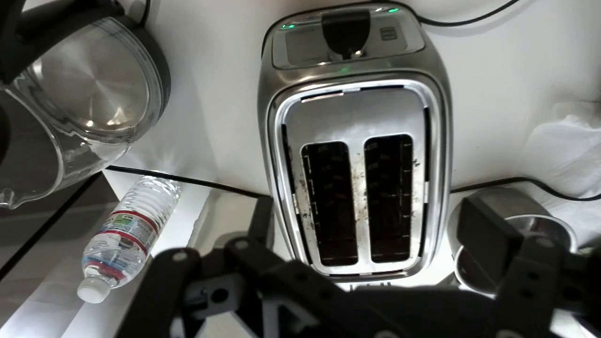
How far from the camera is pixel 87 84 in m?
0.37

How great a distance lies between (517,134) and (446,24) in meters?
0.18

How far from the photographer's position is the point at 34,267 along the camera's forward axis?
1000mm

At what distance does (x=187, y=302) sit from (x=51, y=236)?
4.261ft

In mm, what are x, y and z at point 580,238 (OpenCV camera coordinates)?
(435, 106, 541)

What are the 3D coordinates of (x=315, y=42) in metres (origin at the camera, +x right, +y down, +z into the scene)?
(0.010, -0.107, 0.287)

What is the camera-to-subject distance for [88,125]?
389mm

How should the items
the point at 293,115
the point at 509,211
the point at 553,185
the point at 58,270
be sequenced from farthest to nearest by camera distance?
1. the point at 58,270
2. the point at 553,185
3. the point at 509,211
4. the point at 293,115

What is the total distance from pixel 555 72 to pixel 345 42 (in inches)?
11.91

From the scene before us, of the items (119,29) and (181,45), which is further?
(181,45)

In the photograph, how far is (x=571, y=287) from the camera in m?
0.11

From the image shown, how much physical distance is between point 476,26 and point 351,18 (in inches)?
7.99

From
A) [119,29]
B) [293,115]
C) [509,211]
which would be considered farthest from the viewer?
[509,211]

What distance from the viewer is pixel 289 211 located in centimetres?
29.7

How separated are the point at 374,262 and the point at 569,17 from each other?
13.27 inches

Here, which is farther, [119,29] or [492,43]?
[492,43]

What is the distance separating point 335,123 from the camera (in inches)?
9.98

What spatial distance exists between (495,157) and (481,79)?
4.65 inches

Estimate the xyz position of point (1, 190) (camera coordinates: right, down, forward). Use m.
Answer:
(-0.248, 0.016, 0.284)

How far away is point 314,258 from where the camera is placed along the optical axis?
0.33m

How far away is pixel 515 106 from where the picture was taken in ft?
1.41

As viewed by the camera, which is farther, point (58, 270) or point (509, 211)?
point (58, 270)

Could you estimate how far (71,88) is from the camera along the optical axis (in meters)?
0.37
